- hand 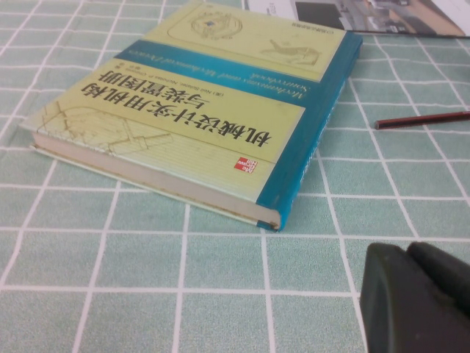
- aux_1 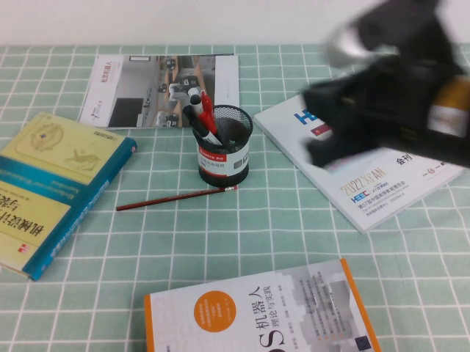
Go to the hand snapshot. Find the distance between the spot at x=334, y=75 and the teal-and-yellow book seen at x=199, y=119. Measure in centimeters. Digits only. 12.8
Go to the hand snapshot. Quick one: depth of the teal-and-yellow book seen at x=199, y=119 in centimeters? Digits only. 32.1
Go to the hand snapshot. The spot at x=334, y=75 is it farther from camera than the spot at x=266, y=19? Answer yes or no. No.
